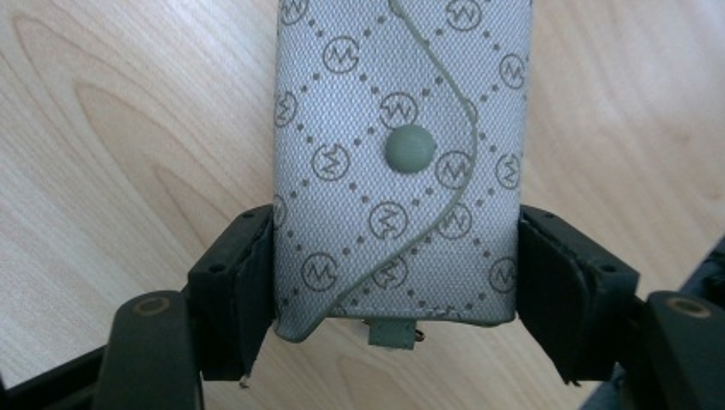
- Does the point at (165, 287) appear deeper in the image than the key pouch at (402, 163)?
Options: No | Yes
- Yes
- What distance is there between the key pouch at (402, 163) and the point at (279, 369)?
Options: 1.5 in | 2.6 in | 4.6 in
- 4.6 in
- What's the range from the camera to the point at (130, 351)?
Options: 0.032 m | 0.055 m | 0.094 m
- 0.055 m
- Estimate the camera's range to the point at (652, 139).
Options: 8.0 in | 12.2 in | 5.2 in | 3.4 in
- 8.0 in
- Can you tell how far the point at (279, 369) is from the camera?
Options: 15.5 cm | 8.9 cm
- 15.5 cm
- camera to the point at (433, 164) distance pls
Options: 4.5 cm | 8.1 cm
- 8.1 cm
